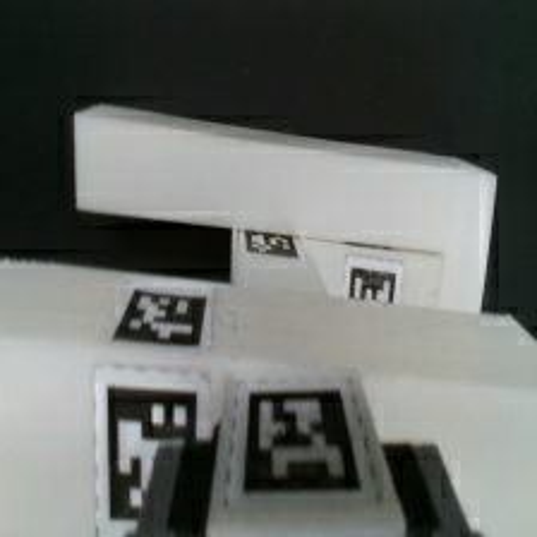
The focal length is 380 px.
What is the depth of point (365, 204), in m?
0.159
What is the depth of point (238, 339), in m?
0.093
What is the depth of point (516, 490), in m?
0.098
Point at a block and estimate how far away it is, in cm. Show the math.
Location: (130, 164)
Edge pixels: (78, 176), (488, 239)
Size in pixels = √((488 − 78)² + (239 − 176)²) = 415 px
Real size ≈ 16.9 cm
Distance from the camera = focal length × real size / size in pixels = 380 × 16.9 / 415 = 15.5 cm
